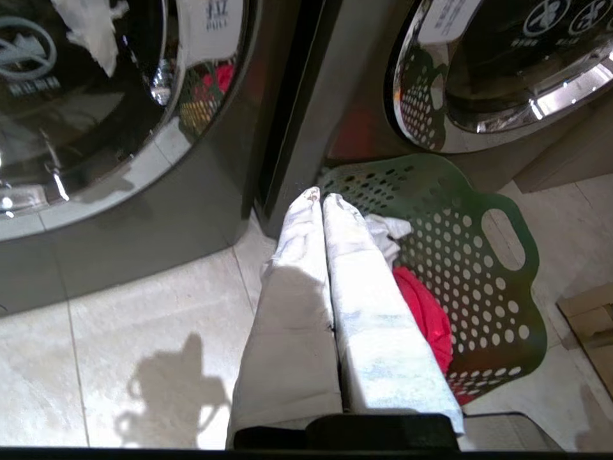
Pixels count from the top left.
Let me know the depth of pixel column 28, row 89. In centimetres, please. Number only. 33.5
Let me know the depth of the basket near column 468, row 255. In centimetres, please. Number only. 71.2
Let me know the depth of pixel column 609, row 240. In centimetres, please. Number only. 113.5
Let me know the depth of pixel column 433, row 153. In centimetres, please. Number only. 69.8
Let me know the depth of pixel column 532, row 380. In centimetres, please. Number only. 90.0
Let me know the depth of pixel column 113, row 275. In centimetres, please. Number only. 71.8
